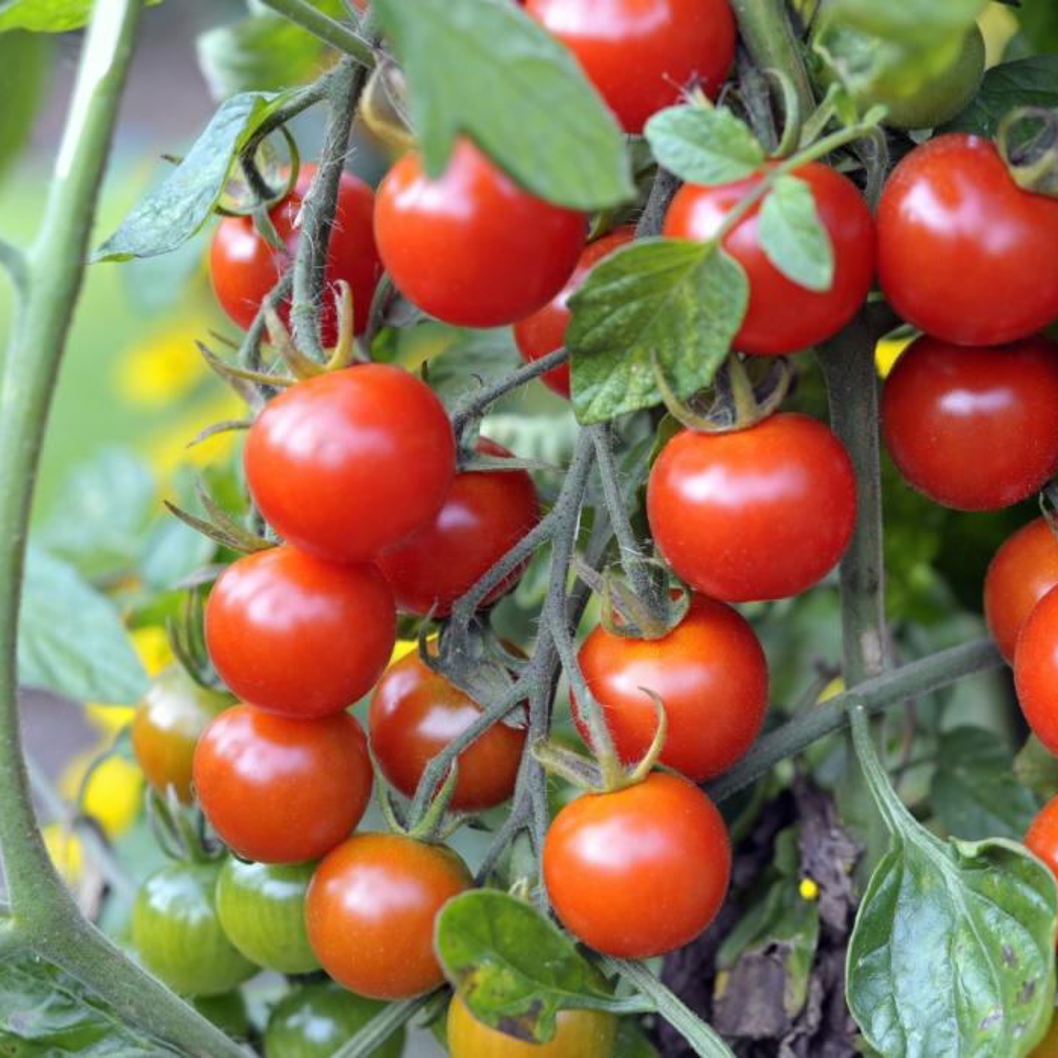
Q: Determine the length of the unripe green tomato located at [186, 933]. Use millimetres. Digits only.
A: 24
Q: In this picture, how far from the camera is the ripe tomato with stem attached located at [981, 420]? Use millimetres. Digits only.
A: 410
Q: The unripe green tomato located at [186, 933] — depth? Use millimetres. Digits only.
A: 469
